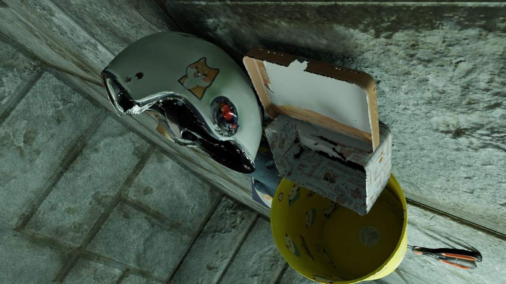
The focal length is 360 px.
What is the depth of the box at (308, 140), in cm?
51.7
